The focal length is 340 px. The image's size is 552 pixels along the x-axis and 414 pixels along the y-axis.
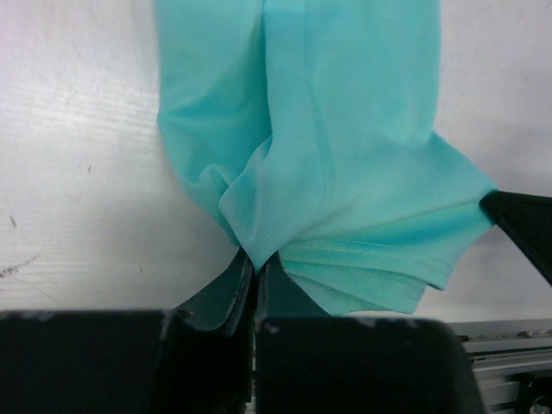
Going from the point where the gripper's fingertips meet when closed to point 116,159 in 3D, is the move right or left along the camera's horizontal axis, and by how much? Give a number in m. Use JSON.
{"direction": "left", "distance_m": 0.087}

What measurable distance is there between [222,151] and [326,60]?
89 mm

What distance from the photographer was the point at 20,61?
0.177 meters

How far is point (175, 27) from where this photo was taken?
7.72 inches

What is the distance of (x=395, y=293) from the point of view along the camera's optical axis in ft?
0.650

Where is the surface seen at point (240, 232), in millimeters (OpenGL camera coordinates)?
(-14, -9, -145)

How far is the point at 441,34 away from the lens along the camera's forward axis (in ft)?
0.856

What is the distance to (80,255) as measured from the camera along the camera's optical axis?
0.646 feet

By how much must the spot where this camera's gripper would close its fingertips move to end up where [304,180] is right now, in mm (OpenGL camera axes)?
(20, 32, -19)

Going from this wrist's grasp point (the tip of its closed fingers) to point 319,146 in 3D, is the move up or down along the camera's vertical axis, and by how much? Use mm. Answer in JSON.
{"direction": "up", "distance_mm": 53}

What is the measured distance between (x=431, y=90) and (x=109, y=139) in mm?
232

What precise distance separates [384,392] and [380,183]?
0.182 metres

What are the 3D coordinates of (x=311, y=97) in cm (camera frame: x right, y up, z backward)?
(2.2, 6.7, -20.1)

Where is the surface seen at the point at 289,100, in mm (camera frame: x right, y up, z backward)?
(9, 63, -194)

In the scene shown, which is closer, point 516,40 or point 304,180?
point 304,180

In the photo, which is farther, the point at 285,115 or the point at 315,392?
the point at 285,115

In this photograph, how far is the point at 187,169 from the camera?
0.658ft

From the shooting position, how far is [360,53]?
22.8 centimetres

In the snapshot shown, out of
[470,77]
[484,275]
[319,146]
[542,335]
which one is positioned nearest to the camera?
[319,146]

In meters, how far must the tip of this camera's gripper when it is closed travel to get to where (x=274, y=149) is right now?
0.054

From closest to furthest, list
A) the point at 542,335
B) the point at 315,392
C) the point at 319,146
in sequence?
the point at 315,392
the point at 319,146
the point at 542,335

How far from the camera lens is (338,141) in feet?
0.665

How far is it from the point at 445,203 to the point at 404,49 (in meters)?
0.121

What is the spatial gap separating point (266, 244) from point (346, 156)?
0.296ft

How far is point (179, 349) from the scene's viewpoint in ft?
0.123

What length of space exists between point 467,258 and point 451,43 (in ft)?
0.589

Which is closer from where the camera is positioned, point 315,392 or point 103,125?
point 315,392
